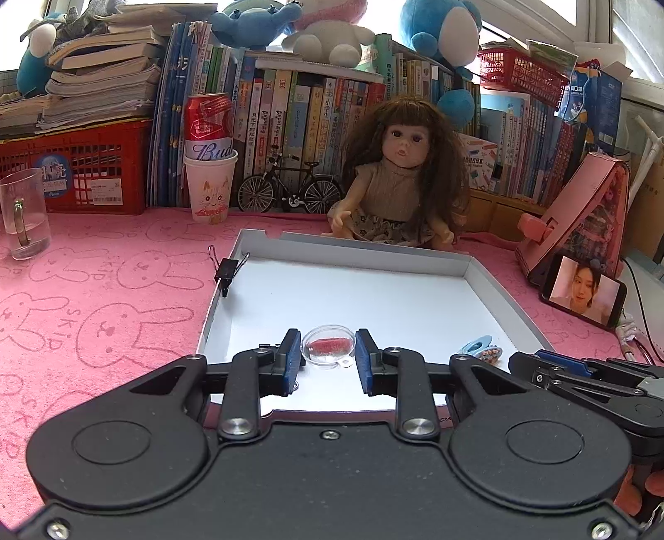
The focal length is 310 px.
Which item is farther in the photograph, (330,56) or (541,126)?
(541,126)

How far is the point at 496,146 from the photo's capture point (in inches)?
19.61

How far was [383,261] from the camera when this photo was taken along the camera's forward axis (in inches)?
14.68

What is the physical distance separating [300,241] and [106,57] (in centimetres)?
40.1

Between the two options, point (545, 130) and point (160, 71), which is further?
point (545, 130)

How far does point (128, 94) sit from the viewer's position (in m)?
0.321

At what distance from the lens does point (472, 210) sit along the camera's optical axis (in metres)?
0.540

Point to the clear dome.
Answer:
[328, 351]

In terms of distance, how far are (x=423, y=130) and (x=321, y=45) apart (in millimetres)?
240

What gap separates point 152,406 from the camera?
0.195 ft

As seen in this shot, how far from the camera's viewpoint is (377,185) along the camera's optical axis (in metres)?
0.429

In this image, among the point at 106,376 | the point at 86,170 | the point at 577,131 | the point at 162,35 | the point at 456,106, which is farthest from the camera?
the point at 577,131

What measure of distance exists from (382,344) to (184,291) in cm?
19.3

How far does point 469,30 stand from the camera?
434 mm

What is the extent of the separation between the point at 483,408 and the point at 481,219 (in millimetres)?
567

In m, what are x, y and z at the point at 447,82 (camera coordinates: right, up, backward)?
(0.221, 0.336, -0.480)

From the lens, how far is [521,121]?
49.1 cm

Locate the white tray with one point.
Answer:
(490, 283)

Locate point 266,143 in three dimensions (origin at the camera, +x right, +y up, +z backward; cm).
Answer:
(-10.2, 19.1, -46.7)
